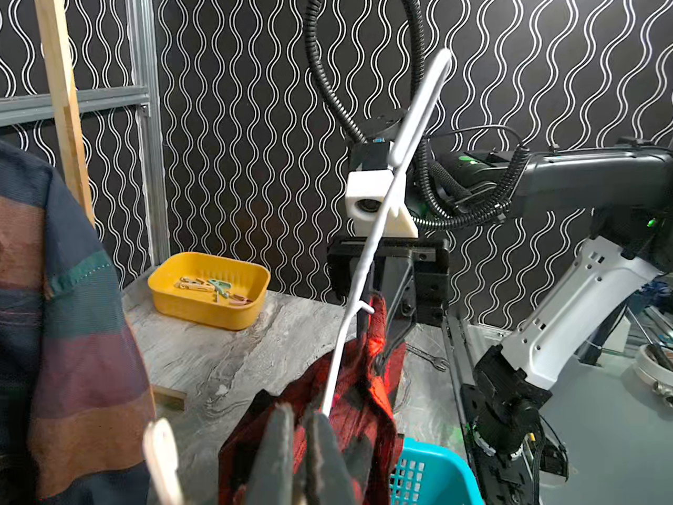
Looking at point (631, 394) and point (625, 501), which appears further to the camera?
point (631, 394)

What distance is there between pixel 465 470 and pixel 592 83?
1.968 ft

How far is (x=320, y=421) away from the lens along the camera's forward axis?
0.291ft

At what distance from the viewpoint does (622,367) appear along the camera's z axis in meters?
0.816

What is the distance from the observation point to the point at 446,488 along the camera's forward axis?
17.44 inches

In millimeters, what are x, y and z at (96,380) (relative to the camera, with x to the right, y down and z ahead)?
(-161, 80, 225)

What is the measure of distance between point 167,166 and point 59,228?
2.254 ft

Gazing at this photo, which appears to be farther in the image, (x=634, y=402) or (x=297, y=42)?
(x=634, y=402)

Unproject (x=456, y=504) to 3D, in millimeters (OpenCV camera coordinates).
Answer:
(131, 262, 422)

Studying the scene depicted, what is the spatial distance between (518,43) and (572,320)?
42.7cm

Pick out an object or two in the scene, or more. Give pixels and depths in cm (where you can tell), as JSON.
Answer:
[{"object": "cream clothespin", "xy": [162, 460]}, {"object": "yellow tray", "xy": [207, 312], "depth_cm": 69.4}]

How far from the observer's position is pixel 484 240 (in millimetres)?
769

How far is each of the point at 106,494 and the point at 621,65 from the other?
0.846 metres

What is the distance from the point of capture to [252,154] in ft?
2.517

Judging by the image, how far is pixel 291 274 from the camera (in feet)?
2.904

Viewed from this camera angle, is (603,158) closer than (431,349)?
Yes

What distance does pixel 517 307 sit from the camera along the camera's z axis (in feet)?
2.712

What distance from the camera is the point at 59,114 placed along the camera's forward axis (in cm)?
35.4
